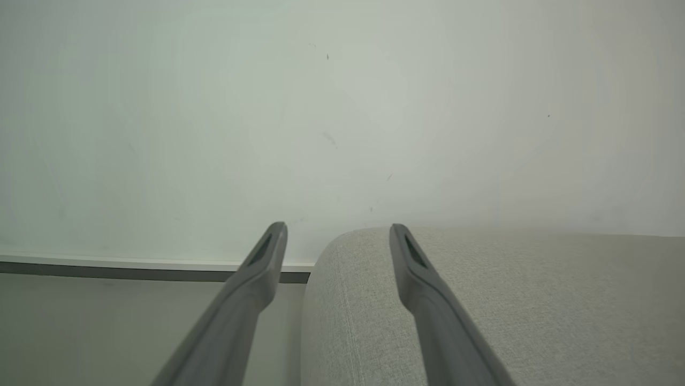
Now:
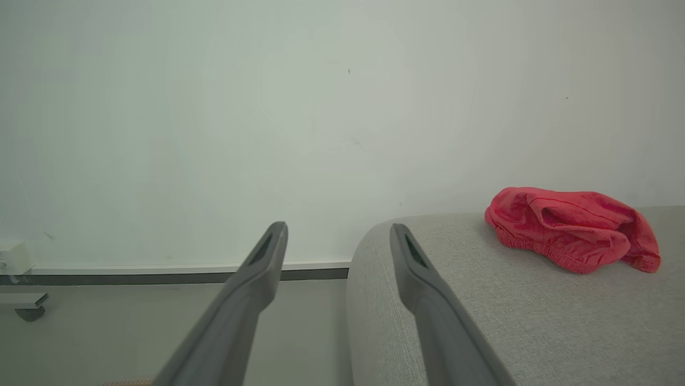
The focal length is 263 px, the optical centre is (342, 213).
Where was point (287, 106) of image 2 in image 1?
[253, 88]
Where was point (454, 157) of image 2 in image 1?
[430, 167]
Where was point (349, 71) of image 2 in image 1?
[327, 58]
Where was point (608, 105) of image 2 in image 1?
[584, 132]
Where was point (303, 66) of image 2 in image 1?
[274, 45]
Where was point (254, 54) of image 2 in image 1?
[218, 22]
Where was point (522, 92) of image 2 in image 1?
[504, 108]
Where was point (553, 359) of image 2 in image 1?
out of view
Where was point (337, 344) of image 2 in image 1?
[288, 362]
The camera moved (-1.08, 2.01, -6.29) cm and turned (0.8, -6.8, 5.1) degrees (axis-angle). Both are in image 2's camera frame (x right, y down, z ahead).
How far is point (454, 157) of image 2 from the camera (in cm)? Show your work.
Same point in image 1: (430, 167)
Lens distortion: small
With the camera's turn undone = (430, 167) rotated by (-0.8, 6.8, -5.1) degrees = (461, 159)
Disparity in x = 461 - 454 = 7 px, too small to triangulate
Estimated depth ≈ 69.5 cm
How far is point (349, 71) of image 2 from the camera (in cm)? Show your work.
Same point in image 1: (327, 58)
Lens distortion: small
With the camera's turn undone = (327, 58) rotated by (-0.8, 6.8, -5.1) degrees = (345, 64)
Disparity in y = 64 - 71 = -7 px, too small to triangulate
Estimated depth ≈ 59.4 cm
